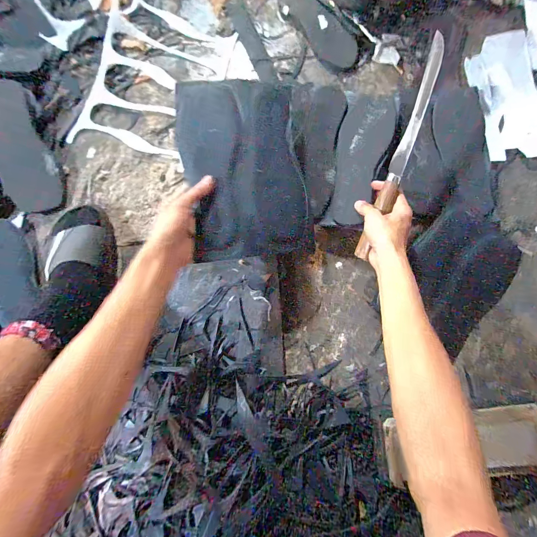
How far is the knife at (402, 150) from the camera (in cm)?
43.4
